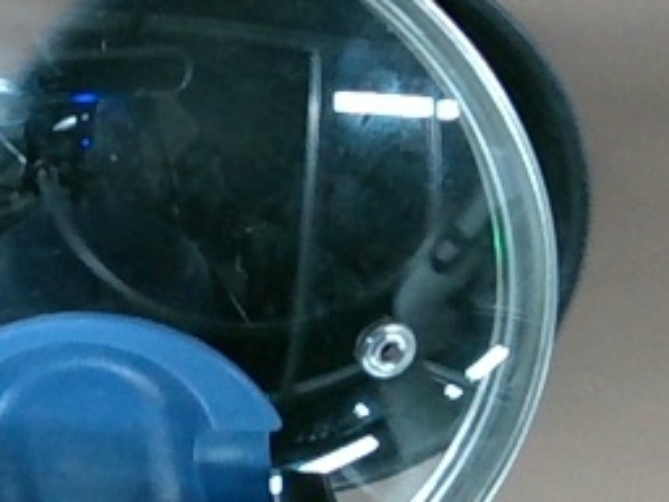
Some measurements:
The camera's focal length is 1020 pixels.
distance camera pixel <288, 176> 7.6 inches.
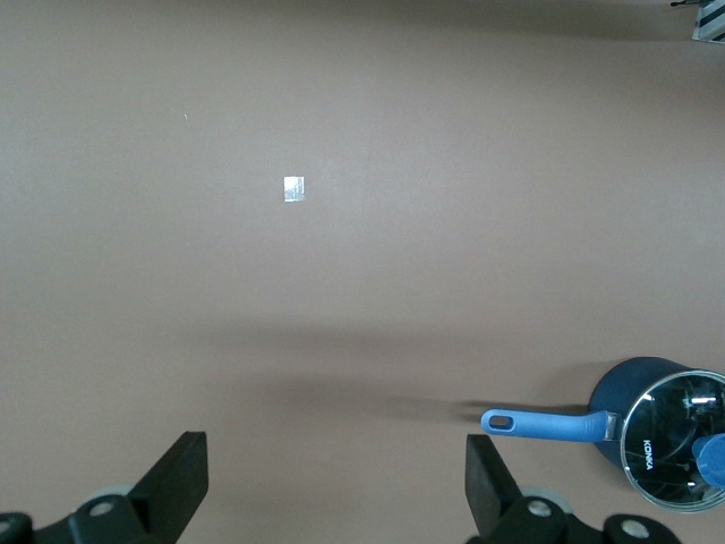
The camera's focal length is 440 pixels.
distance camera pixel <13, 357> 21.7 inches.
